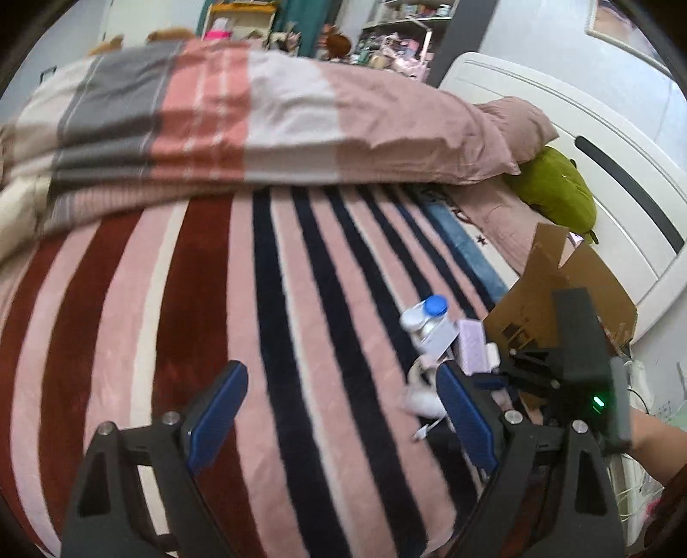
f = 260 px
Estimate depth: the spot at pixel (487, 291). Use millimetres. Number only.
407
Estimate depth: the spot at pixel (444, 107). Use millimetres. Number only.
457
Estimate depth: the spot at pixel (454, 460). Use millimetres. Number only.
206
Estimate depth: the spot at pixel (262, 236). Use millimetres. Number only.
347
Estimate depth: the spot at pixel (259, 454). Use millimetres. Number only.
173
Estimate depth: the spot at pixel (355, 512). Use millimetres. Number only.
157
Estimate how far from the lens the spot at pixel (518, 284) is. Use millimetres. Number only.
278
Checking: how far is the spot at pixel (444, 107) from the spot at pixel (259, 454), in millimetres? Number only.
679
